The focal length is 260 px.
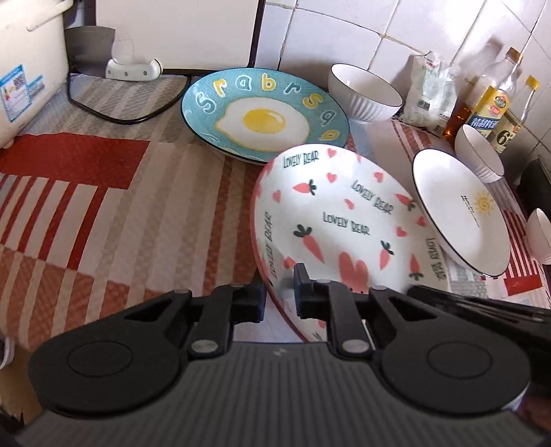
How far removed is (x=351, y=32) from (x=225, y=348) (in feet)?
1.44

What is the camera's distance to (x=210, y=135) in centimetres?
26.0

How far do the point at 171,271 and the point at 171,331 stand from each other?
0.12 meters

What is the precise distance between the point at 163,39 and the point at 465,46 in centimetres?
51.7

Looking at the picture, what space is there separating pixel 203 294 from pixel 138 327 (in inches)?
4.77

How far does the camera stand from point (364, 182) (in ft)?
0.77

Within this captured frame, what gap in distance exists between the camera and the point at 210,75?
296mm

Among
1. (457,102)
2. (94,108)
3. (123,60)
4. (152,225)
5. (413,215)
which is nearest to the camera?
(152,225)

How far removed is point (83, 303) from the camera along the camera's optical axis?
0.493 ft

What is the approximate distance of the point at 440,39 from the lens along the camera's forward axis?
0.994 ft

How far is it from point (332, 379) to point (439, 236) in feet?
0.74

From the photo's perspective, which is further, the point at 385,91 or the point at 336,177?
the point at 385,91

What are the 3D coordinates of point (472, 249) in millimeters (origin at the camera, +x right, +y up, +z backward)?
(257, -48, -265)

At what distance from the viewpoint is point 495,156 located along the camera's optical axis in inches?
14.00

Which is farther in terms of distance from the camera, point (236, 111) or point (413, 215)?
point (236, 111)

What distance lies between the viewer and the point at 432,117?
380 millimetres

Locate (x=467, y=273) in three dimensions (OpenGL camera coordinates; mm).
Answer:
(232, -75, -246)

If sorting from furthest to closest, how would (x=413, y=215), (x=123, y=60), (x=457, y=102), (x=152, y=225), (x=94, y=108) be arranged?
(x=457, y=102) → (x=123, y=60) → (x=94, y=108) → (x=413, y=215) → (x=152, y=225)

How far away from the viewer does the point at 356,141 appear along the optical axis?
0.33m

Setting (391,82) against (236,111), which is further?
(391,82)

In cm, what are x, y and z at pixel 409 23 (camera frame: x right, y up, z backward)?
(21.6, 31.0, -29.2)

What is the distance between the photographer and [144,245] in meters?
0.19

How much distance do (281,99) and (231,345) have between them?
335 millimetres
